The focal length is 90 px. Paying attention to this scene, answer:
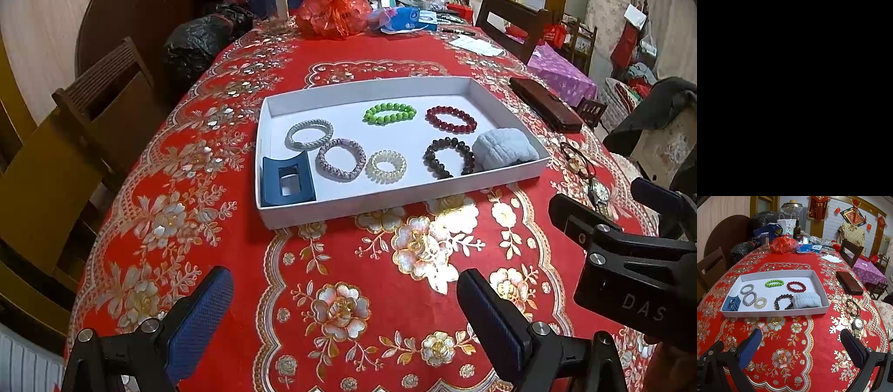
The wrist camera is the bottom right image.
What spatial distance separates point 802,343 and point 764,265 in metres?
0.48

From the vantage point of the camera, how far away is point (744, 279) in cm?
38.7

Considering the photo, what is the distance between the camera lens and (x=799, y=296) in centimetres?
25.1

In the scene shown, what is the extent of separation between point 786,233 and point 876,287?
1510 mm

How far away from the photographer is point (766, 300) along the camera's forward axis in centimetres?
29.7

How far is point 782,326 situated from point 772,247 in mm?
679

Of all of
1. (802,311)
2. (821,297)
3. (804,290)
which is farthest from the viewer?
(804,290)

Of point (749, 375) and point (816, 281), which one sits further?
point (816, 281)

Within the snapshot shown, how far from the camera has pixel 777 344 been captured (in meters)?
0.20

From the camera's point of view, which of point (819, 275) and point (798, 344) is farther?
point (819, 275)

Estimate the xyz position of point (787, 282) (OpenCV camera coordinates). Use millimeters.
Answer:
(-30, -46, 375)

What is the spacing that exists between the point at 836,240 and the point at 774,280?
2.81 meters

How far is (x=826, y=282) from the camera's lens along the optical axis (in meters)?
0.39

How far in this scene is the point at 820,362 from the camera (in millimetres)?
159

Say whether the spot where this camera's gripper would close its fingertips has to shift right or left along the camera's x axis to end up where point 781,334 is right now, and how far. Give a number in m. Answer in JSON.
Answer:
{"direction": "left", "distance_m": 0.042}

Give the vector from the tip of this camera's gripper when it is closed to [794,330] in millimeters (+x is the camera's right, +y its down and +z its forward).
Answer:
(-10, 43, 100)

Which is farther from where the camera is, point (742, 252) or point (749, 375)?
point (742, 252)

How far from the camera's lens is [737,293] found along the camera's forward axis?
0.33 m

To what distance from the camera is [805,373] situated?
0.14 m

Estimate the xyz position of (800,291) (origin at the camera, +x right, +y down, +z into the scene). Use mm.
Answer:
(19, -9, 329)

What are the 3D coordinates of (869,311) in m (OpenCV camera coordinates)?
(0.284, 0.059, 0.266)

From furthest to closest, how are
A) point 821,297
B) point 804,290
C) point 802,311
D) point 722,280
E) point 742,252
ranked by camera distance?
point 742,252, point 722,280, point 804,290, point 821,297, point 802,311

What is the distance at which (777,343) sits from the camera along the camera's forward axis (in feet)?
0.65

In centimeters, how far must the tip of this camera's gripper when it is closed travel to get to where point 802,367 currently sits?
11.2

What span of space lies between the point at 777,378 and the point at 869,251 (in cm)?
364.5

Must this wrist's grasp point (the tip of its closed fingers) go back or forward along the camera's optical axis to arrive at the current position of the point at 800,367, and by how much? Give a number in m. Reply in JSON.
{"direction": "forward", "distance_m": 0.029}

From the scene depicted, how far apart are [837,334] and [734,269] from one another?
2.163 ft
